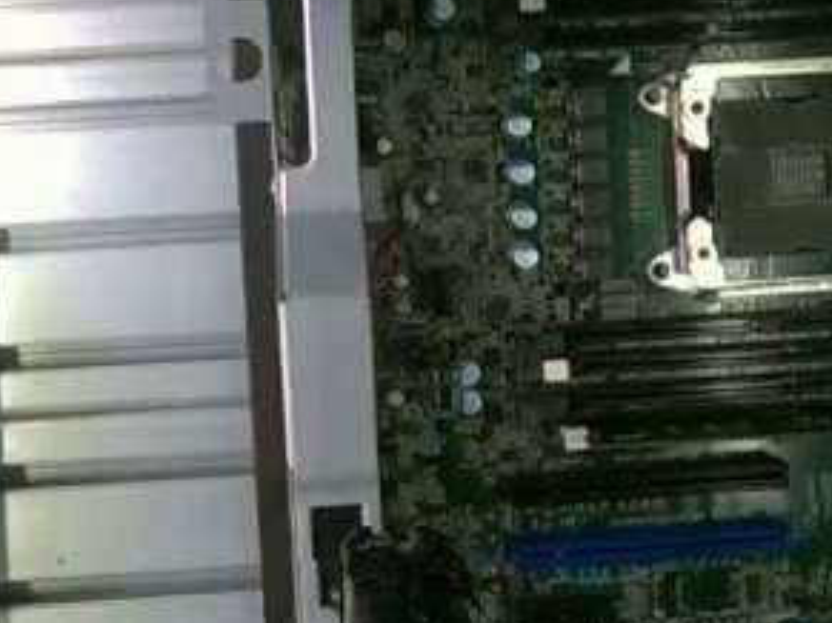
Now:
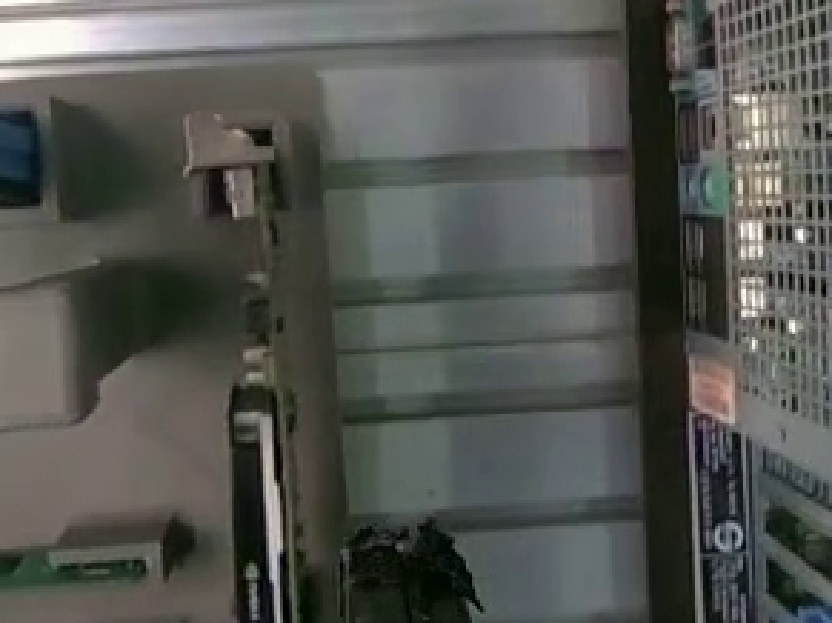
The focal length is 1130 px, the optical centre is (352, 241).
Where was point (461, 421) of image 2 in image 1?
[87, 489]
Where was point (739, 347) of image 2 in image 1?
hidden
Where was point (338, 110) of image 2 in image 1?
out of view
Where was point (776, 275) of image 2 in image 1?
hidden
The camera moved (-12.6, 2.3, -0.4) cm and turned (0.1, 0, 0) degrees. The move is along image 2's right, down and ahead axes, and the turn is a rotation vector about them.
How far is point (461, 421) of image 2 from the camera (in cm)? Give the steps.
In image 1: (87, 489)
Lens distortion: small
Without the rotation = (87, 489) rotated by (-0.1, 0, 0) degrees = (87, 491)
Parallax in x = 87 - 461 = -374 px
Pixels from centre = 87 - 352 = -265 px
Depth = (focal length * move right - pixels from centre * move ahead) / parallax = (1130 * (-12.6) - (-265) * (-0.4)) / (-374) = (-14238 - 106) / (-374) = -14344 / (-374) = 38.4 cm
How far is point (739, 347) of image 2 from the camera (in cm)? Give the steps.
In image 1: hidden, so can't triangulate
Depth by eye: about 32.0 cm
